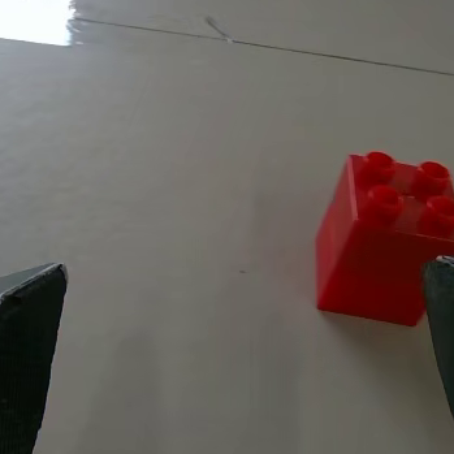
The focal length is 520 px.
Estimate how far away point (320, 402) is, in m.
0.133
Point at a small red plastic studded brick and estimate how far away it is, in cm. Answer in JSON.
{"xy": [394, 217], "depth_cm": 13.4}
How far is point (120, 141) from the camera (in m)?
0.190
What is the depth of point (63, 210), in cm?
16.2
